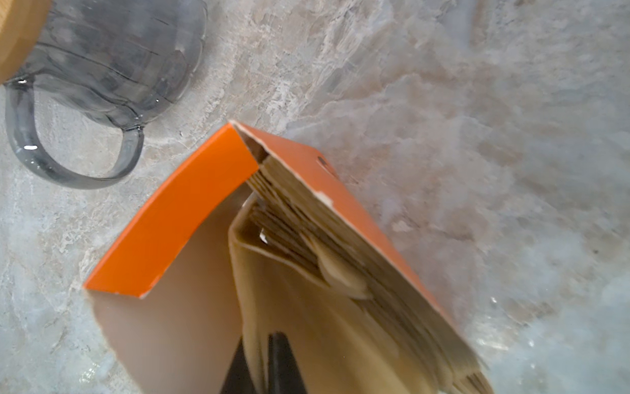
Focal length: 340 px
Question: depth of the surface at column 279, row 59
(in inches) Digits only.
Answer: 6.9

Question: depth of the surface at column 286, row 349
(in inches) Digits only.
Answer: 3.3

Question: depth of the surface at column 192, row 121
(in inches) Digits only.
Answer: 7.6

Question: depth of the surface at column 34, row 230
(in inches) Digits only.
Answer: 9.4

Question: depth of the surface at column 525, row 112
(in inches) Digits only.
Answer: 6.2

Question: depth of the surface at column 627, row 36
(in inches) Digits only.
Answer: 5.7

